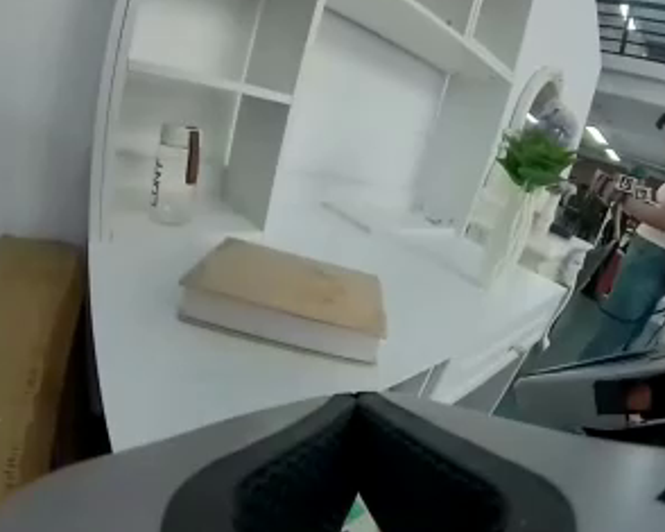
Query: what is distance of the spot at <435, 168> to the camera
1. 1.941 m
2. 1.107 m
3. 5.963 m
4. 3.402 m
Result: 2
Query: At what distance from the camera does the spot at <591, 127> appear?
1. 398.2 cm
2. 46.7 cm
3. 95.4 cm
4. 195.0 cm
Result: 1
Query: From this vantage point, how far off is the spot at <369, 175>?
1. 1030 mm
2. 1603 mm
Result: 1
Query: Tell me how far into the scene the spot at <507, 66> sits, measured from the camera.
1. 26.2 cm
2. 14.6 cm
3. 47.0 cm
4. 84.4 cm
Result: 4
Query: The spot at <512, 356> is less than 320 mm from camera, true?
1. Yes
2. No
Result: 2
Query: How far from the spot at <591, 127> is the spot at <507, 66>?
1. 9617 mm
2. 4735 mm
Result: 2
